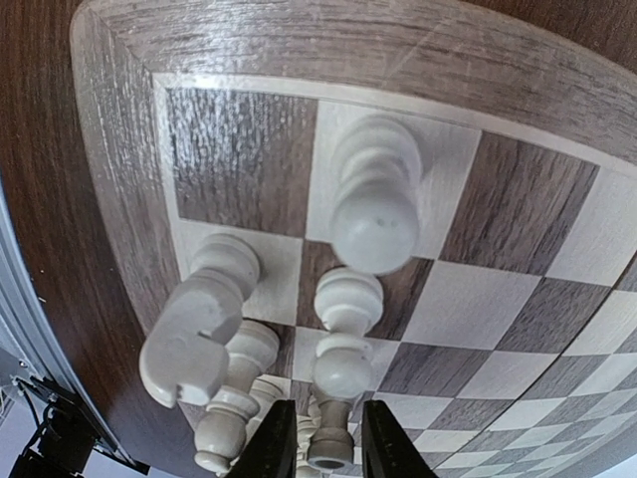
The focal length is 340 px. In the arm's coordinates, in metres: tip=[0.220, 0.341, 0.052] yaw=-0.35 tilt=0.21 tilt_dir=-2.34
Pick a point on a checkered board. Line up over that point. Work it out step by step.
Checkered board: pixel (503, 341)
Going straight down, the gripper lands at: (332, 375)
Error right in the picture: about 0.051 m
Error up in the picture: about 0.022 m
Picture right, in the arm's axes = (cos(yaw), sin(yaw)) = (cos(-0.35), sin(-0.35)) = (0.939, -0.343)
Picture up, in the arm's axes = (-sin(yaw), cos(yaw)) = (0.343, 0.939)
Move = error right * picture right + error up * picture up = 0.051 * (0.939, -0.343) + 0.022 * (0.343, 0.939) = (0.055, 0.003) m
Goal = tip + move = (0.220, 0.341) + (0.055, 0.003) = (0.275, 0.344) m
Distance to move = sqrt(0.055^2 + 0.003^2) = 0.055 m
Lined up already (within 0.02 m)? 0.055 >= 0.02, so no
